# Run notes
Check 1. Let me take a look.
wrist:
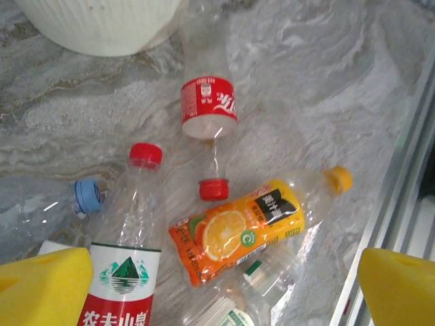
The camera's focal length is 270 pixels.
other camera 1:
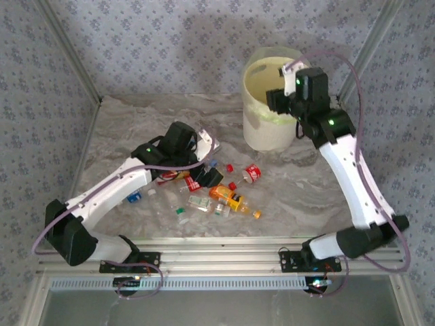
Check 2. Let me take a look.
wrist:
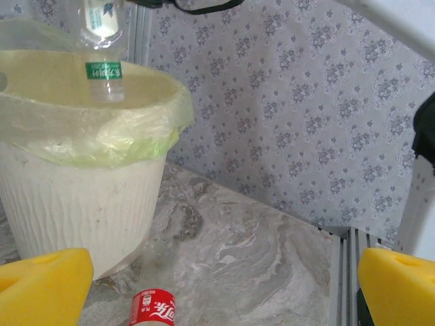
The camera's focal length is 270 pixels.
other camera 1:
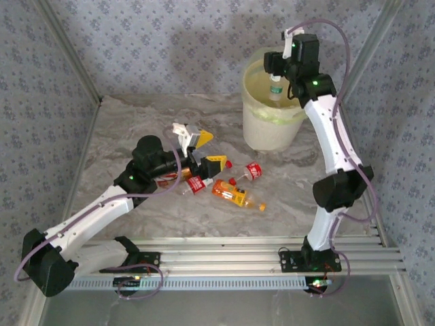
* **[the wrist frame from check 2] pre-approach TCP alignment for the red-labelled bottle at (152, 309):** 92 mm left, 248 mm down.
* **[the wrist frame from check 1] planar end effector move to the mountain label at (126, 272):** 78 mm left, 100 mm down.
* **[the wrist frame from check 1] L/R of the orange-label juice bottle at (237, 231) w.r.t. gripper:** Right.
